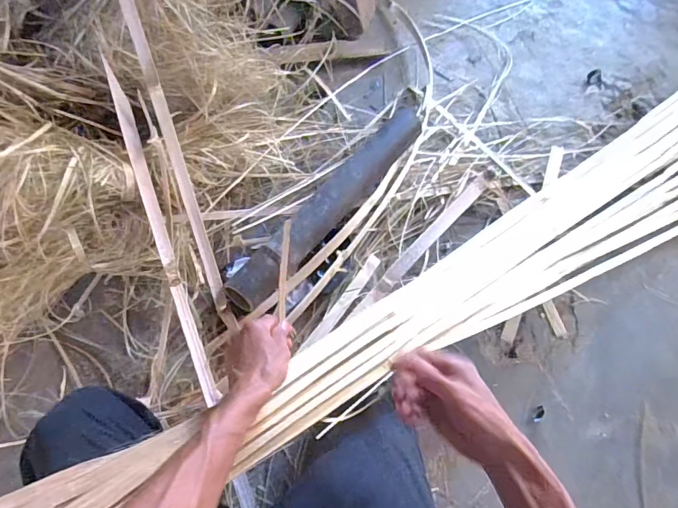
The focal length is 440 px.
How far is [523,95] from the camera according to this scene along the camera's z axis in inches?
40.86

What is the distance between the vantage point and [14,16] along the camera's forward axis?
2.052 ft

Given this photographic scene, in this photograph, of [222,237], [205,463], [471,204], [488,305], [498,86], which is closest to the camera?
[205,463]

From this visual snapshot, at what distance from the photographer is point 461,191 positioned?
87.2 centimetres

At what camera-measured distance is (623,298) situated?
2.730 ft

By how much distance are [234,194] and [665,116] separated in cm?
93.9

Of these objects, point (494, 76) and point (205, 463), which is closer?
point (205, 463)

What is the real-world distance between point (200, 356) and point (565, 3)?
1251 mm

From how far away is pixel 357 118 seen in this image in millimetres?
953

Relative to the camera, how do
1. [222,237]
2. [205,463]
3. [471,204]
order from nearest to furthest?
[205,463], [222,237], [471,204]

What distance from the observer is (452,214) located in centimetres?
85.0

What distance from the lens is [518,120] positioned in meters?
0.990

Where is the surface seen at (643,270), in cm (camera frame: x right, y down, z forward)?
(55.9, 3.1, 85.3)

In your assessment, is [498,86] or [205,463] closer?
[205,463]

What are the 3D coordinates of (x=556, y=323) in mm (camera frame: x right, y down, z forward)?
(384, 123, 809)

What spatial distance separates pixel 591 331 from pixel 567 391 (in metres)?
0.125

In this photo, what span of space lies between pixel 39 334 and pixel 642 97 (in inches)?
52.65

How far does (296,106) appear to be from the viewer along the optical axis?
2.961 feet

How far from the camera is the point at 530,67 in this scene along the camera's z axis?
1078mm

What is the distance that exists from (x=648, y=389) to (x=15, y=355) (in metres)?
1.037

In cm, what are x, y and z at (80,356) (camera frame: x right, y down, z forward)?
(-41.7, 16.5, 67.5)

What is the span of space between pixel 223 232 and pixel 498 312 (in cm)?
48.3

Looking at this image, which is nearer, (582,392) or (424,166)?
(582,392)
